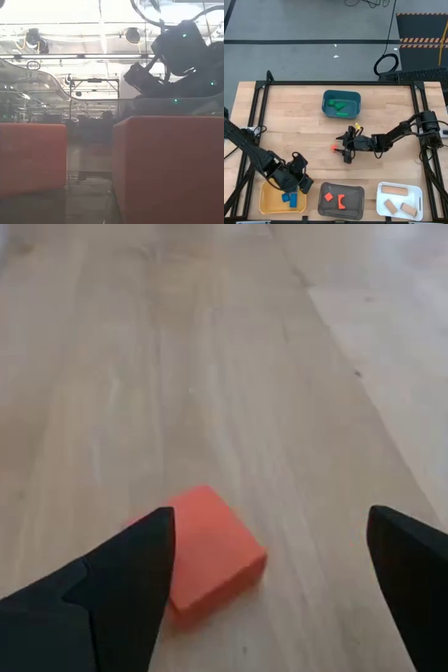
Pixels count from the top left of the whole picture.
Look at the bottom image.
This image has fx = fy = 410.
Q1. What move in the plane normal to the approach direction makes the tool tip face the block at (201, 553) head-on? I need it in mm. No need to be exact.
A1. left by 18; down by 9

